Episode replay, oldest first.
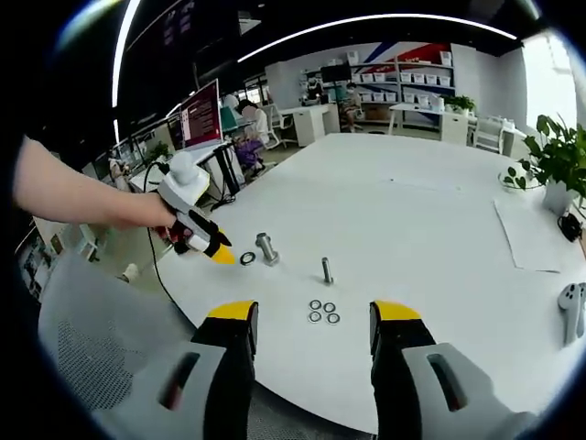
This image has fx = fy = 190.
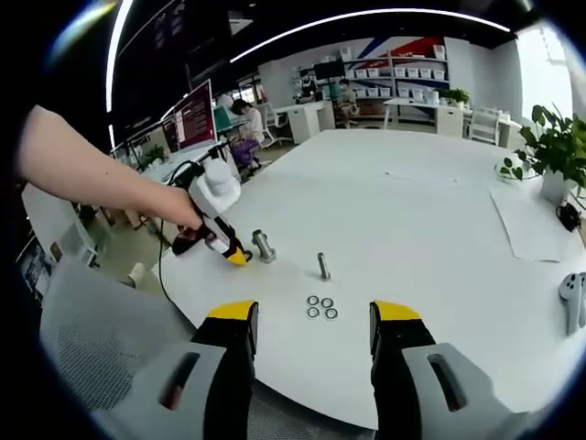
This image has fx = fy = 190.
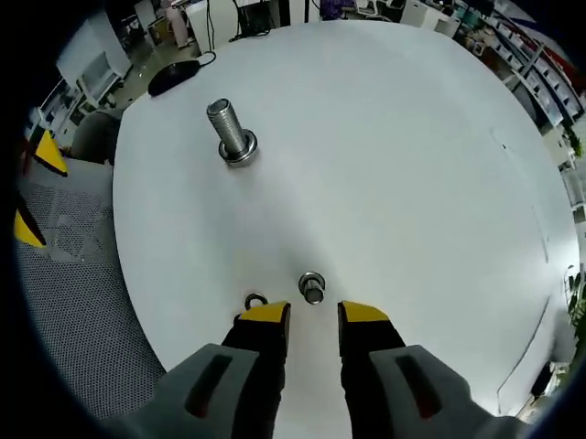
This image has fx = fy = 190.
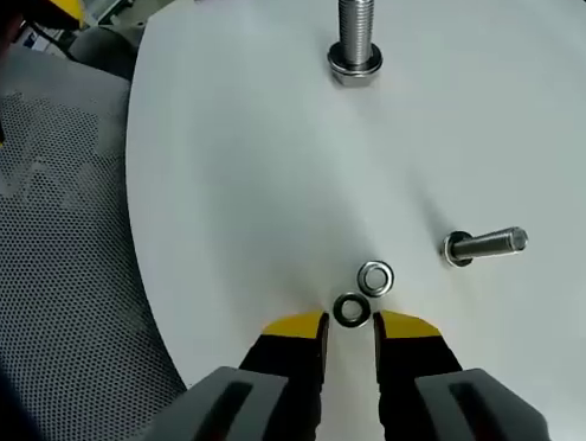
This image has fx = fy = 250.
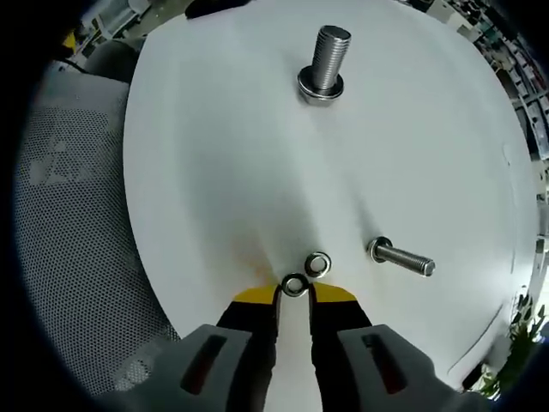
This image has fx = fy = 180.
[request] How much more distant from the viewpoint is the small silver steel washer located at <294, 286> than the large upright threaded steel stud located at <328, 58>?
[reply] Just about 4.2 centimeters.
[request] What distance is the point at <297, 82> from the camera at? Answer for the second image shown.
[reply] Depth: 479.5 centimeters.
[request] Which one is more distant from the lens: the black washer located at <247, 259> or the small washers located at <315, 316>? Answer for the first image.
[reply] The black washer is further.
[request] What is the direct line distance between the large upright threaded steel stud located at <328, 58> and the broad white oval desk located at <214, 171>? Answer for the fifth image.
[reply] roughly 11.4 centimeters
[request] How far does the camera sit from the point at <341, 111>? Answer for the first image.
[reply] That's 382.4 centimeters.
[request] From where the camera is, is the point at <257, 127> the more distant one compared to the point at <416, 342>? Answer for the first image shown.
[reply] Yes
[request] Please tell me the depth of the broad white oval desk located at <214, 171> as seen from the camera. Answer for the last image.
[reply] 12.8 centimeters or so.
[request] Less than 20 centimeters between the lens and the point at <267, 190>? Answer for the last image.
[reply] Yes
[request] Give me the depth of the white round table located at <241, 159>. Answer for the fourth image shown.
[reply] Somewhere near 15.6 centimeters.
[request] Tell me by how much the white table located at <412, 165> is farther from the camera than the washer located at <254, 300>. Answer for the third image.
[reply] Depth difference is 3.1 centimeters.
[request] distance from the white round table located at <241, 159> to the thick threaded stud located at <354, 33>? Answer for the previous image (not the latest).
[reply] Estimated: 10.4 centimeters.
